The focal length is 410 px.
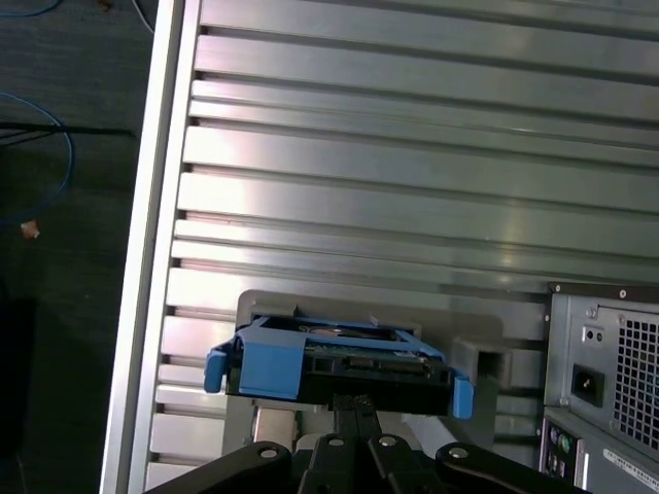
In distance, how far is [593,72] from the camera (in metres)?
0.349

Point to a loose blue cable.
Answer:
[69,154]

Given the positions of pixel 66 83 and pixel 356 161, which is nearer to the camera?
pixel 356 161

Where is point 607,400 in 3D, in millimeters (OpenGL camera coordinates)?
(192, -103, -278)

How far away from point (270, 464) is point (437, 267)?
10.37 inches

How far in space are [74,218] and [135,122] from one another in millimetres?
325

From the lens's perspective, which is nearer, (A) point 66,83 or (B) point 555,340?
(B) point 555,340

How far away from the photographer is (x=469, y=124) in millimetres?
345

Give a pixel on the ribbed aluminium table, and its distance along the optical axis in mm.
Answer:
(412, 154), 343 mm

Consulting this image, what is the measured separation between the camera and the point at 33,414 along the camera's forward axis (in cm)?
112.7

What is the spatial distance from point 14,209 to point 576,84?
1373 millimetres

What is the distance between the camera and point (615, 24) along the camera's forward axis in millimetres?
350

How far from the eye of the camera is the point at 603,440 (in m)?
0.259

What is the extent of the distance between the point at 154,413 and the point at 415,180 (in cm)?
28.8

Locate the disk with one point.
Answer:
(341, 365)

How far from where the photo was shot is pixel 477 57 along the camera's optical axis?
1.142 ft

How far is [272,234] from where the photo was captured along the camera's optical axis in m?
0.338

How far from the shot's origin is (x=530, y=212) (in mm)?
344

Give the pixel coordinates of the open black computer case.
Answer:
(608, 380)

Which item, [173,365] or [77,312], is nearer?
[173,365]

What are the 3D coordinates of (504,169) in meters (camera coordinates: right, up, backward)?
(0.148, 0.070, -0.344)
